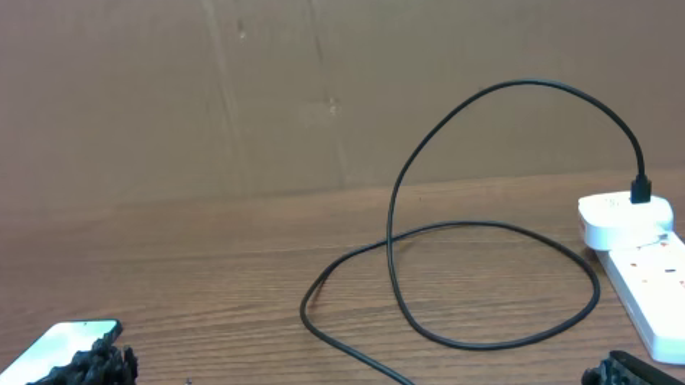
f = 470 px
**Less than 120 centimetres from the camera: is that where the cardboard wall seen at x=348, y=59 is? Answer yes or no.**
Yes.

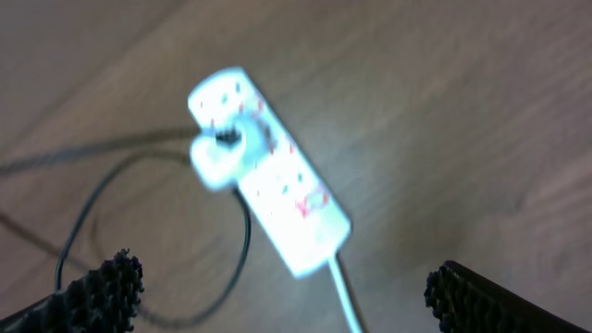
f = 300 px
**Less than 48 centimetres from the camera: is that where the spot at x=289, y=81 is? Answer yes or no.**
Yes.

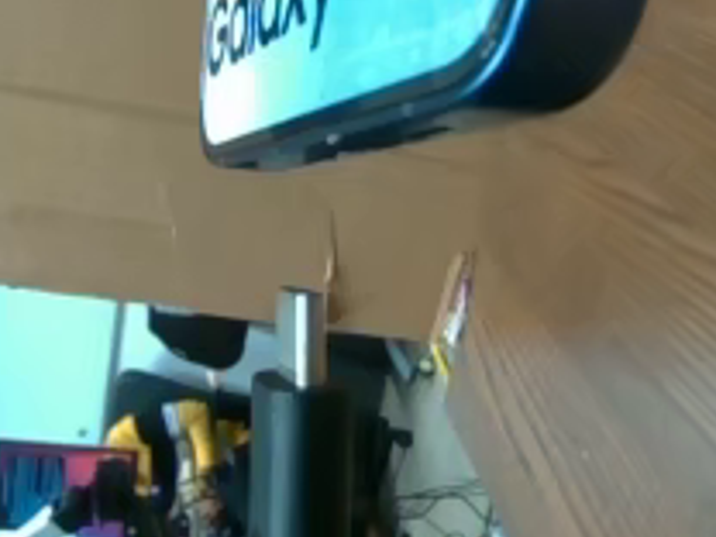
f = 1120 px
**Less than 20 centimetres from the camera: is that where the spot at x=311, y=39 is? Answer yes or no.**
Yes.

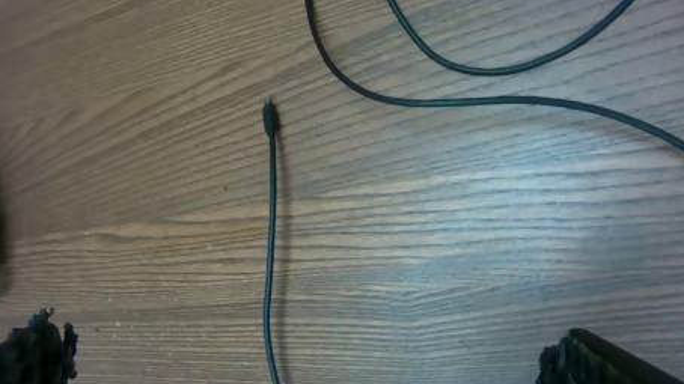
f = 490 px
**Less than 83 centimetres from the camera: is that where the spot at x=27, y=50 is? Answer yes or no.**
Yes.

